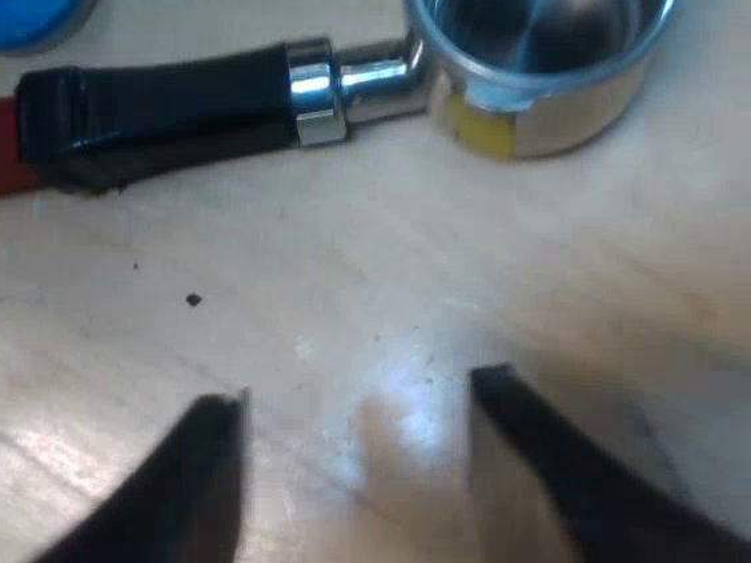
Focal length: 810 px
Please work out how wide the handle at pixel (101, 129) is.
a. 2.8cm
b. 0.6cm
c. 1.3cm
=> a. 2.8cm
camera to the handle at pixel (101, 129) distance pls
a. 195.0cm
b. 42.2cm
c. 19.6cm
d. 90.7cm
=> c. 19.6cm
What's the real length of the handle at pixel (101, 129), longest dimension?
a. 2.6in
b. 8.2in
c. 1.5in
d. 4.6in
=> a. 2.6in
